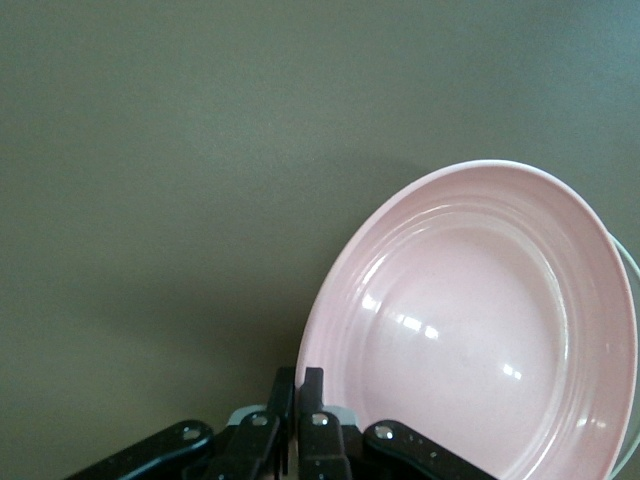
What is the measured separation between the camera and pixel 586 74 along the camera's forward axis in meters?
0.240

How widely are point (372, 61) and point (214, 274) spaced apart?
0.155 metres

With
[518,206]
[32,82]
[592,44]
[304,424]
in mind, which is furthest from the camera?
[592,44]

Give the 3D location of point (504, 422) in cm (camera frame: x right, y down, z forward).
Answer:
(9.3, 9.2, 19.7)

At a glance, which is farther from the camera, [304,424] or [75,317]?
[75,317]

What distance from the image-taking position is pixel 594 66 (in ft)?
0.787

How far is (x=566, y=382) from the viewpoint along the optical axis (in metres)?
0.208

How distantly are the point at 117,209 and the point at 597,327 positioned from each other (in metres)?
0.271

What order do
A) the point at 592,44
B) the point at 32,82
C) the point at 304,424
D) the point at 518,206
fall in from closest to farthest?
the point at 304,424, the point at 518,206, the point at 32,82, the point at 592,44

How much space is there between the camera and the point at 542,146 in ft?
0.786

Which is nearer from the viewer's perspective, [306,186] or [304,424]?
[304,424]

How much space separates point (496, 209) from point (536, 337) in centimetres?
7.4

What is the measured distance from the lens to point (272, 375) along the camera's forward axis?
231 mm

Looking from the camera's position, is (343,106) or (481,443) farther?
(343,106)

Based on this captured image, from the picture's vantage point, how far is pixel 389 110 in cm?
22.9

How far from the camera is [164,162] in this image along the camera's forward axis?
0.715 ft

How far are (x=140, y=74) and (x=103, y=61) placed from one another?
0.021 m

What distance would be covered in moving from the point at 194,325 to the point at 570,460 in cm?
21.6

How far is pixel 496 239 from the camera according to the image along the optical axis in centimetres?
19.2

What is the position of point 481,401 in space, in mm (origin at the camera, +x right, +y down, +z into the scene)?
(80, 79, 194)

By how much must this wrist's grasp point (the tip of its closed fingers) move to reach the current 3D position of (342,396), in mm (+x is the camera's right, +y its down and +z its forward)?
(19, 3, 2)

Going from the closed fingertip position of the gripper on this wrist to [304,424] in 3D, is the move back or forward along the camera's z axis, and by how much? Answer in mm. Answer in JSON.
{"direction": "back", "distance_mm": 48}

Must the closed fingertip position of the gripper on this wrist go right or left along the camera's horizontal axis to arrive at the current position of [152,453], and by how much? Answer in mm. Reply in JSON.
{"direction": "left", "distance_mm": 35}

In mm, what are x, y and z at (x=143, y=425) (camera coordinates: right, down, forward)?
(-106, 106, 226)

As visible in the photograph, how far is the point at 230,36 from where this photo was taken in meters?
0.217

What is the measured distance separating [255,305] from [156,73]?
0.467 ft

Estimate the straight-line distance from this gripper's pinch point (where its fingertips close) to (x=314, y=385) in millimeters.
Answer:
23
